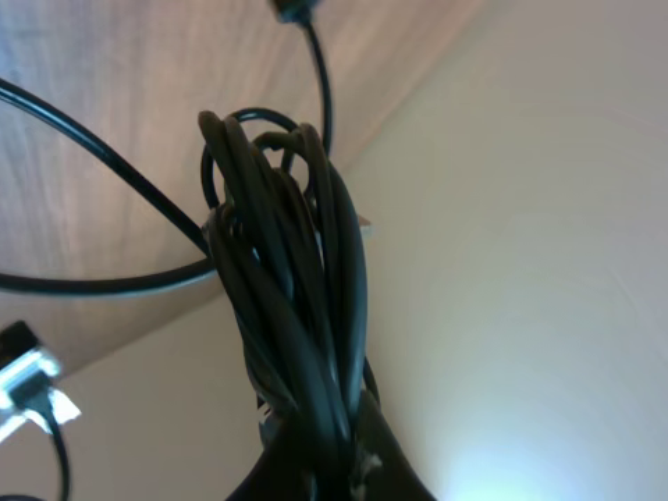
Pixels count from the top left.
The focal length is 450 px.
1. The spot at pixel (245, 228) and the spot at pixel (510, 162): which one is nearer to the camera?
the spot at pixel (245, 228)
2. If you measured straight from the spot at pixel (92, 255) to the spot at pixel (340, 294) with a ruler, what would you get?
about 0.408 m
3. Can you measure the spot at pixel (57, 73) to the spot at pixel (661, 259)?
about 0.475 m
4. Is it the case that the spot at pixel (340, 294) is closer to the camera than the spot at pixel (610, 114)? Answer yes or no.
yes
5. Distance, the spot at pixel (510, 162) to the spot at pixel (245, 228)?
about 0.452 m
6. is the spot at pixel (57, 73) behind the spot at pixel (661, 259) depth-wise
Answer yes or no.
no
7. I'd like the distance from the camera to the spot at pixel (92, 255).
about 0.421 m
